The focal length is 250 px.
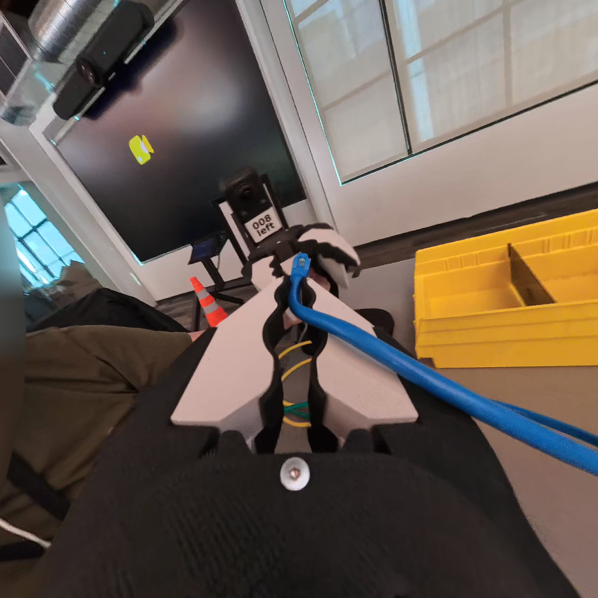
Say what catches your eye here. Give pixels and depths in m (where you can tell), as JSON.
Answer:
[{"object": "grey table", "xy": [522, 476], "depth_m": 0.231}, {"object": "blue ethernet cord", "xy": [420, 372]}, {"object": "orange cone", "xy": [208, 304], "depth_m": 1.891}]

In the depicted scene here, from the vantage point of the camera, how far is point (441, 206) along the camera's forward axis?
8.155 feet

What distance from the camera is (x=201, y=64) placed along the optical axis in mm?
1217

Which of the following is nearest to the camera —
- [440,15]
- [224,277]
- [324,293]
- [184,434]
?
[184,434]

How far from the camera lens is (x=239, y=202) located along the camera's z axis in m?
0.275

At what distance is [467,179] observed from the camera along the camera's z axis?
91.13 inches

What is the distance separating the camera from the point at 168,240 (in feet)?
6.345

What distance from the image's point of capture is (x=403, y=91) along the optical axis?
2195 millimetres

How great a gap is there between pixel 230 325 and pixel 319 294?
43mm

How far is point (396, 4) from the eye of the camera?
6.392 ft

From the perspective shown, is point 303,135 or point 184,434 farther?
point 303,135

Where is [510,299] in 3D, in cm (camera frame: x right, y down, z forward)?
(34.8, 0.0, 41.4)

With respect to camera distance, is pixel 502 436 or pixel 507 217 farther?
pixel 507 217

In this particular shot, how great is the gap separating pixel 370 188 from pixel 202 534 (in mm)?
2929

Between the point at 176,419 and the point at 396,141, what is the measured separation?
294.3 cm

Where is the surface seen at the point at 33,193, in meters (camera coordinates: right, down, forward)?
(-3.821, -1.520, 3.606)

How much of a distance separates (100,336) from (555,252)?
708mm

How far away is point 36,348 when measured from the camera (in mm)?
323
